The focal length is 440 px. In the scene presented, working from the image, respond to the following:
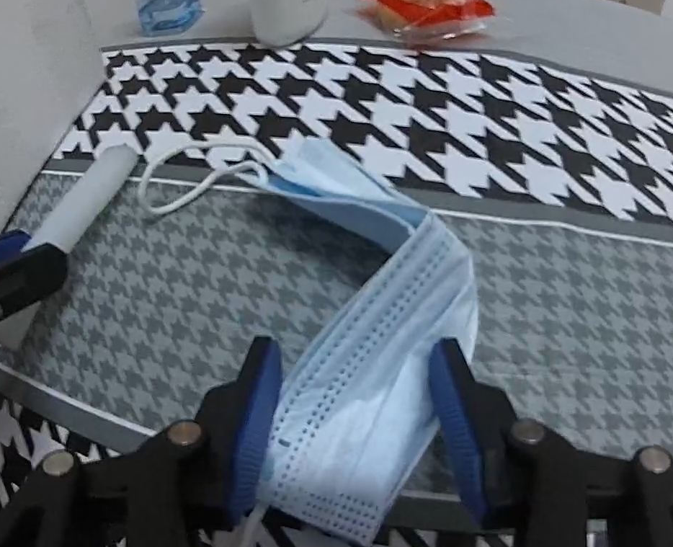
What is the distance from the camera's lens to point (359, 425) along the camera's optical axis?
4.23 inches

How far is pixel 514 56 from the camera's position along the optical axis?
0.751ft

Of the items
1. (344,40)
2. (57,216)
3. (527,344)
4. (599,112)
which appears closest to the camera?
(527,344)

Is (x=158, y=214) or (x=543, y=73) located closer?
(x=158, y=214)

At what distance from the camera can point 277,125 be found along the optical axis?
0.202 m

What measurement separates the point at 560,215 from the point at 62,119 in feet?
0.841

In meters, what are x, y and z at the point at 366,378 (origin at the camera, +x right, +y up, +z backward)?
(0.008, -0.027, -0.112)

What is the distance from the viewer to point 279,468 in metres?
0.103

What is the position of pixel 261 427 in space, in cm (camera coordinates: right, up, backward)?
(-1.7, -3.4, -9.2)

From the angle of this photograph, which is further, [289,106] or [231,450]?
[289,106]

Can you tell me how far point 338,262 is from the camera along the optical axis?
158 mm

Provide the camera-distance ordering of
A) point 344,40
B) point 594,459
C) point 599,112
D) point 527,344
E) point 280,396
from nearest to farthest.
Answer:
point 594,459, point 280,396, point 527,344, point 599,112, point 344,40

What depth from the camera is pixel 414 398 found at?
0.113 m

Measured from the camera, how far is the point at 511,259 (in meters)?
0.154

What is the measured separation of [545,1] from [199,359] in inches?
14.10

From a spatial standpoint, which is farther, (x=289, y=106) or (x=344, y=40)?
(x=344, y=40)

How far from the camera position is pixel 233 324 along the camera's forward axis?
147 millimetres

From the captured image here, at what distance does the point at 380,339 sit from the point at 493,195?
0.298ft

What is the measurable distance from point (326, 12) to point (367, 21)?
30mm

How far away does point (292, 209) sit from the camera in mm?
173

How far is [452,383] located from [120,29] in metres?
0.367

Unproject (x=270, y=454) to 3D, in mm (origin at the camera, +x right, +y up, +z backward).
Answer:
(-17, -46, -104)

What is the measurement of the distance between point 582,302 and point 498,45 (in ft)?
0.594
